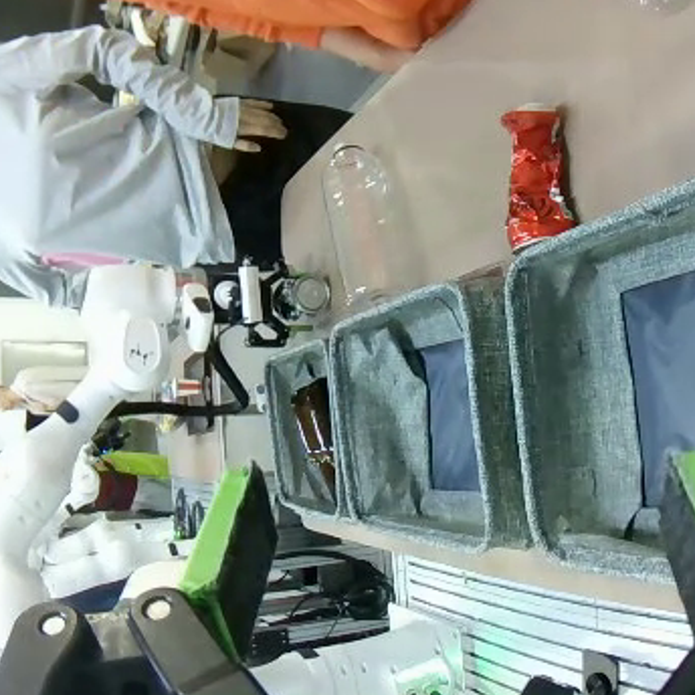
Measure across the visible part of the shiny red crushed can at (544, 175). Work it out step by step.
Actual span ≈ 4.6 cm
Endpoints: (511, 180), (565, 172)
Apparent span = sqrt((565 - 511)^2 + (180 - 172)^2) = 55 px
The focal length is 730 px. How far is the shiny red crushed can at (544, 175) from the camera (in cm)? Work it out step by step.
Depth = focal length * actual span / apparent span = 730 * 4.6 / 55 = 61.1 cm
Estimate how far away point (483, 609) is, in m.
0.952
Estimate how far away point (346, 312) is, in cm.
101.5
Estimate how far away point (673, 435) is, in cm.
48.2
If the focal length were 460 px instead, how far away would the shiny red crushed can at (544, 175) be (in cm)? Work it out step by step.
Depth = focal length * actual span / apparent span = 460 * 4.6 / 55 = 38.5 cm
